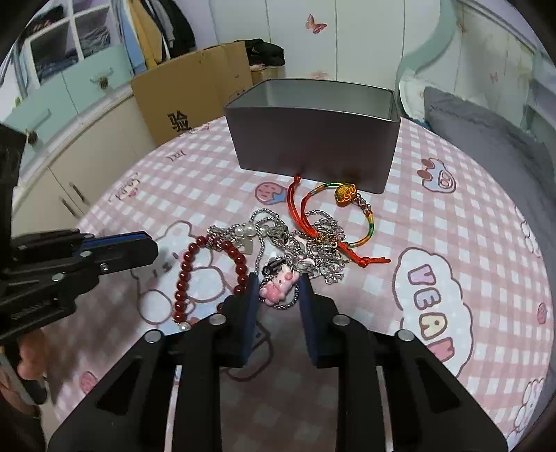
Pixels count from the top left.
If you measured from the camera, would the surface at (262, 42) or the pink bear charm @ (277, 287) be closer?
the pink bear charm @ (277, 287)
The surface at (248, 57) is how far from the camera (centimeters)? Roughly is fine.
81 cm
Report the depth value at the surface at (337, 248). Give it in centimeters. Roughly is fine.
14 cm
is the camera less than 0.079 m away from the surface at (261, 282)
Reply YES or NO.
NO
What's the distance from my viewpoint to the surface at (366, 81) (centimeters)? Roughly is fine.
100 cm
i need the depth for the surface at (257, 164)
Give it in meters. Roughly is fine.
0.20 m
